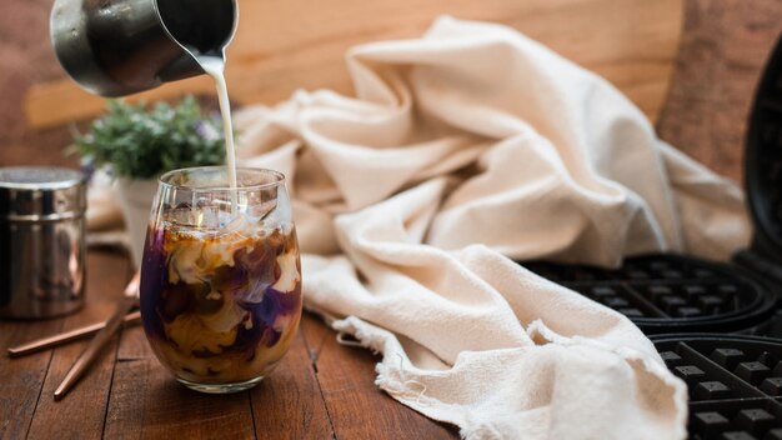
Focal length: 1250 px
Q1. So which is further, the potted plant or the glass rim? Reply in plain English.
A1. The potted plant.

Q2. I need to know: is the glass cup over 100 centimetres from the camera?
A2. Nope.

Q3. In terms of distance from the camera, does the white ceramic pot exceed the spot at (160, 51)?
A3. Yep.

